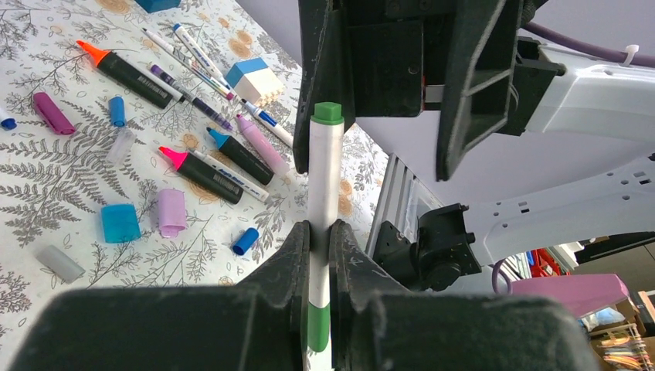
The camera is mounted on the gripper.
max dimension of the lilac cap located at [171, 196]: 4.7 cm.
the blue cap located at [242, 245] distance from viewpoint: 34.8 cm.
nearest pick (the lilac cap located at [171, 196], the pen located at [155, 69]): The lilac cap.
